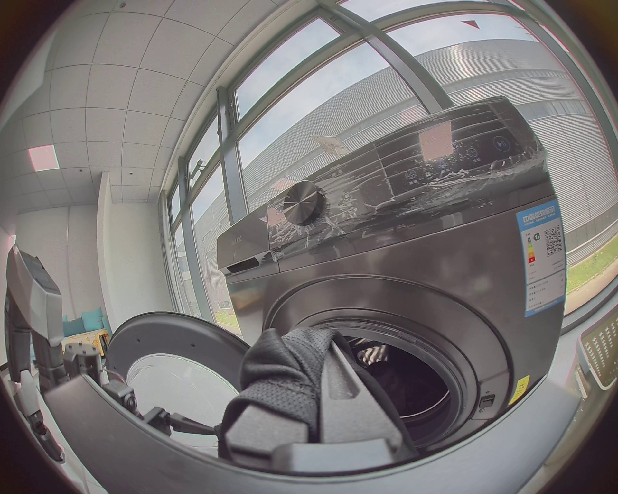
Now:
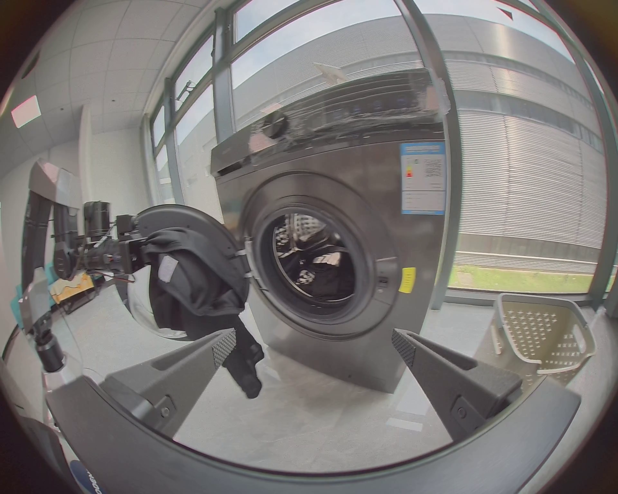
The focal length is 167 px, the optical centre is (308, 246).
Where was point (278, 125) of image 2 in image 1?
[309, 204]
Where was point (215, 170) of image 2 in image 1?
[224, 265]
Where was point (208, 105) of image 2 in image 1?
[221, 184]
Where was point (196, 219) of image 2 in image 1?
[202, 336]
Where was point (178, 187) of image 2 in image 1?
[194, 263]
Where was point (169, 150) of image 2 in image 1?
[185, 227]
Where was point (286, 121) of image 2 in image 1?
[322, 197]
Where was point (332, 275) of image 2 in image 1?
[394, 385]
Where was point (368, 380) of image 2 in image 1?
out of view
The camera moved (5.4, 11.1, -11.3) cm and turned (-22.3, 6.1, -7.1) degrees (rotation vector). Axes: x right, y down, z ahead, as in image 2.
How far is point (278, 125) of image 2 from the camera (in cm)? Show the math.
Match in image 1: (309, 204)
Lens distortion: too large to triangulate
Depth by eye ≈ 28.5 cm
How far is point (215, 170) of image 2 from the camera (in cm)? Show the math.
Match in image 1: (224, 265)
Lens distortion: too large to triangulate
Depth by eye ≈ 43.8 cm
